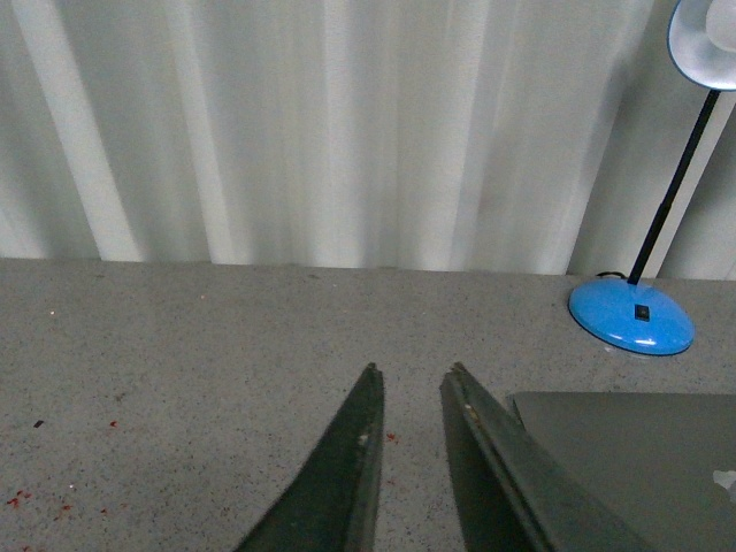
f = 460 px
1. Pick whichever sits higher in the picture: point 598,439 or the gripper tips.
the gripper tips
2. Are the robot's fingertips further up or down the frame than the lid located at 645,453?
up
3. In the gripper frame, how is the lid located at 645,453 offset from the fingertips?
right by 0.227 metres / down by 0.248 metres / forward by 0.184 metres
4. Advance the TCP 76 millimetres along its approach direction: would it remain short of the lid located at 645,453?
yes
